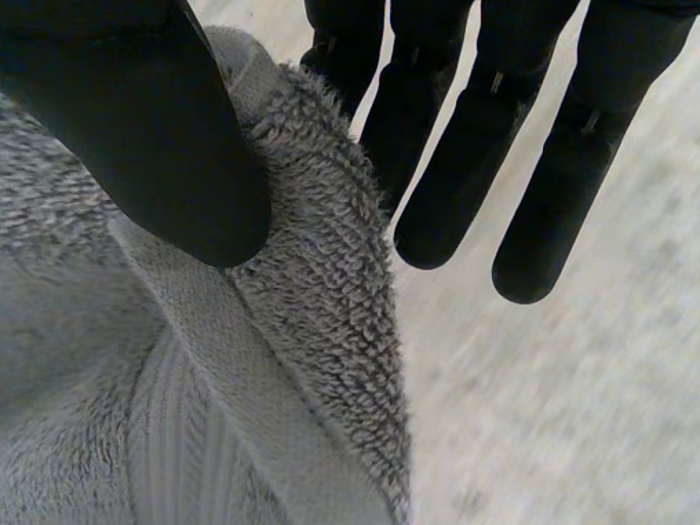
The surface at x=467, y=369 sits 0.587 meters from the camera.
The camera is separated from the surface at x=237, y=4 by 0.769 meters.
Straight-line distance, the surface at x=237, y=4 to the surface at x=667, y=313: 0.669 meters.
